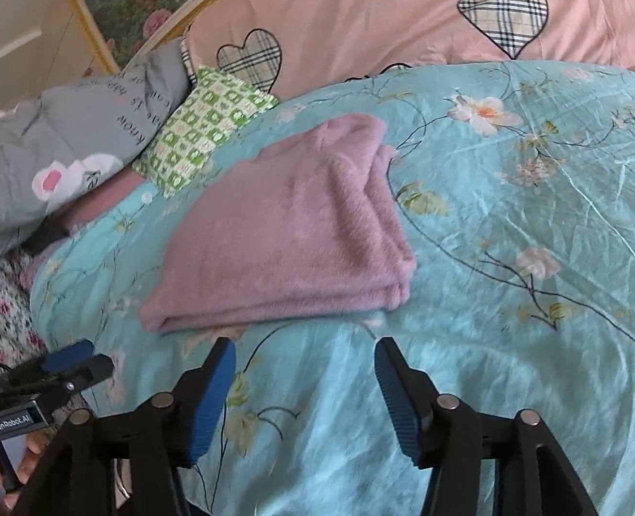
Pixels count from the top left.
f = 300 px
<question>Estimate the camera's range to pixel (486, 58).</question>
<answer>about 16.0 inches</answer>
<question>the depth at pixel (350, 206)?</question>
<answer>about 7.9 inches</answer>
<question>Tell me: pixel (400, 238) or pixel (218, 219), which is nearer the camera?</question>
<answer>pixel (400, 238)</answer>
